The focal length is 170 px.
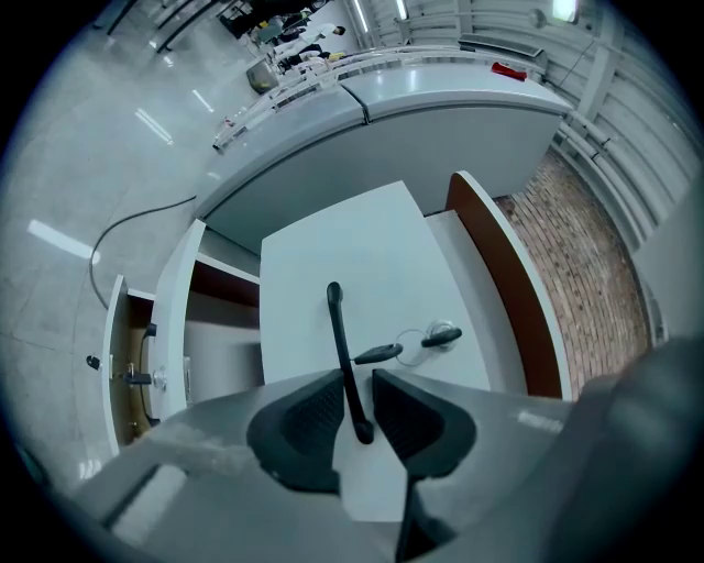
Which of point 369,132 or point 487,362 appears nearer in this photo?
point 487,362

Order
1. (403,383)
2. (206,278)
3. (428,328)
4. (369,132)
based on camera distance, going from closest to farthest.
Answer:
1. (403,383)
2. (428,328)
3. (206,278)
4. (369,132)

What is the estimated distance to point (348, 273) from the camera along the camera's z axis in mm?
138

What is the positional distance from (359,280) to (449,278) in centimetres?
7.2

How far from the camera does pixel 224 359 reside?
233 millimetres

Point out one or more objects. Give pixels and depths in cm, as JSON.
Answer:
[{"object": "black bar handle", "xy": [340, 330], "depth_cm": 11.5}, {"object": "key", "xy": [380, 354], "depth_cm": 11.3}]

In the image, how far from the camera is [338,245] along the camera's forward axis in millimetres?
146

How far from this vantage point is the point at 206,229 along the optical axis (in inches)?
19.37

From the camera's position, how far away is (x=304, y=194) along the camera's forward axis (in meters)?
0.492

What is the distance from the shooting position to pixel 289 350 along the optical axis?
0.438ft

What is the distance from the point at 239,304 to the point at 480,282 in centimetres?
39.9

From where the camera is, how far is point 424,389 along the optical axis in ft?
0.232

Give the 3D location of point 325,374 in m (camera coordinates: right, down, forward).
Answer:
(-0.019, 0.056, 0.094)

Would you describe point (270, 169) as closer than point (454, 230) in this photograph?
No

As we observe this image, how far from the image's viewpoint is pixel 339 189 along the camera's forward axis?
0.510 metres

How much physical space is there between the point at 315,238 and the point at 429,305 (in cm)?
11.7

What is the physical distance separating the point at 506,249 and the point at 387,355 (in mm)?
157

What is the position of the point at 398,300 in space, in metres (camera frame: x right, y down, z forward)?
(0.033, 0.013, 0.125)
